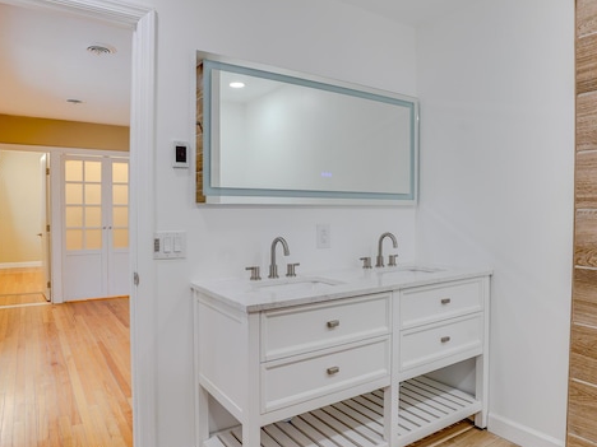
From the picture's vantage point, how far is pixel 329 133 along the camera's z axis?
238 cm

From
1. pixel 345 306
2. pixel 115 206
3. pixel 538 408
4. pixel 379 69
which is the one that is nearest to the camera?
pixel 345 306

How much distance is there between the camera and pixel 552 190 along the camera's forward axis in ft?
6.85

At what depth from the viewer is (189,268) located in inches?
76.5

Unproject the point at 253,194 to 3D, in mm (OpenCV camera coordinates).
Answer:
(-227, -147, 2104)

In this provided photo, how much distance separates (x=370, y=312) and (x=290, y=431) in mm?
727

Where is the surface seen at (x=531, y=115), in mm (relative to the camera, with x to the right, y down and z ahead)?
(1183, -553, 2170)

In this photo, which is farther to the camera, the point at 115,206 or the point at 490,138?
the point at 115,206

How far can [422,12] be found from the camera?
8.29ft

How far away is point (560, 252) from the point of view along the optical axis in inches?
81.3

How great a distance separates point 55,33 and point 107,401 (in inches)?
94.2

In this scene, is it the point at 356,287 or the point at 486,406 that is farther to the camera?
the point at 486,406

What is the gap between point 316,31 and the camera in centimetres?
231

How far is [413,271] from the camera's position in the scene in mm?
2480

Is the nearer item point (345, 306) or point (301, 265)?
point (345, 306)

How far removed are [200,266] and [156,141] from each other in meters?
0.60

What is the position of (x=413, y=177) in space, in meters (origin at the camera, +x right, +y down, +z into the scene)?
(0.74, -0.29, 2.72)

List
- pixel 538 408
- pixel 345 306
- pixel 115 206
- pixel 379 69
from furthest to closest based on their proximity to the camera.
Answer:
1. pixel 115 206
2. pixel 379 69
3. pixel 538 408
4. pixel 345 306

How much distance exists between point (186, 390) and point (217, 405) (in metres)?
0.18

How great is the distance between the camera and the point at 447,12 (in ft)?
8.26

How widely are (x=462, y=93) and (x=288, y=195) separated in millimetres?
1210

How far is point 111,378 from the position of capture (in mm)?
3050

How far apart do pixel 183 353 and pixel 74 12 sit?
152 centimetres
